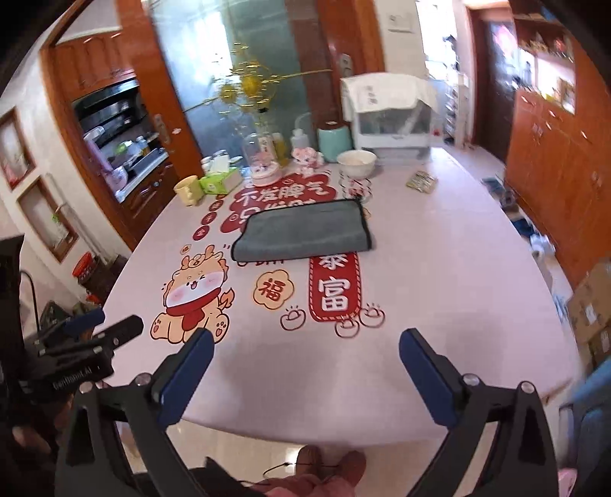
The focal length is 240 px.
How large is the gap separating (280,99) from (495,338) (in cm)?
95.1

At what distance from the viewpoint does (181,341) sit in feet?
1.318

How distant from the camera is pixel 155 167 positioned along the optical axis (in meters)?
1.552

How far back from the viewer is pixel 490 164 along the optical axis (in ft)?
6.506

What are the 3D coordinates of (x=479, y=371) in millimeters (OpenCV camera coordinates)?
(267, 167, 257)

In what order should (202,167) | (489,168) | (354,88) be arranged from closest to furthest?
(354,88) → (202,167) → (489,168)

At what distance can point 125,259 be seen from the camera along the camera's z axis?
1.407 m

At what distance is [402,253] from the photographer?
443 mm

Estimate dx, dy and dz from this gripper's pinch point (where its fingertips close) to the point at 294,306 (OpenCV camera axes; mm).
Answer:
(-22, 40, 283)

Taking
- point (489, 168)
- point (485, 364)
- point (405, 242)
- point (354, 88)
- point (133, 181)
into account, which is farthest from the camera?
point (489, 168)

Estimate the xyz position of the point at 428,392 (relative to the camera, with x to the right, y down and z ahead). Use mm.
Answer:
(50, 53, 75)

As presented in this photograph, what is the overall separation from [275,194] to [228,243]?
0.733 feet

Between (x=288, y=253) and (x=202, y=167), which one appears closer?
(x=288, y=253)

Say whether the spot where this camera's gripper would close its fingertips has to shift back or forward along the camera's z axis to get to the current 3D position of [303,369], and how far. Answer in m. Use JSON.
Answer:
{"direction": "forward", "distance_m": 0.203}

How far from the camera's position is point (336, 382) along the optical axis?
30.9cm

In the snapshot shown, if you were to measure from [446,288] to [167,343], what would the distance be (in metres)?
0.558

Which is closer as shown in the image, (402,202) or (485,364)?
(485,364)

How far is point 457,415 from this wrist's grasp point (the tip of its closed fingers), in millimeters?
92

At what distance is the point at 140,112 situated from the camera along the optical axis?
1.640 meters

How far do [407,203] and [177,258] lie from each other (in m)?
0.633

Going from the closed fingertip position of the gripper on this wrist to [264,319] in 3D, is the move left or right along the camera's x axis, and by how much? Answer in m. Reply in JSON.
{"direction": "left", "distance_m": 0.077}

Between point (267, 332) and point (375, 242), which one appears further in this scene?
point (375, 242)

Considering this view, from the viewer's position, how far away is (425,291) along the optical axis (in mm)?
375

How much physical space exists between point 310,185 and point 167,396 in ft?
2.258

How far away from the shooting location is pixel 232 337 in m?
0.391

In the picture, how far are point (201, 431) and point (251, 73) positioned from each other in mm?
1508

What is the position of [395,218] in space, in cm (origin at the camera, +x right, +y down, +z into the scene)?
(20.9, -10.4, 51.4)
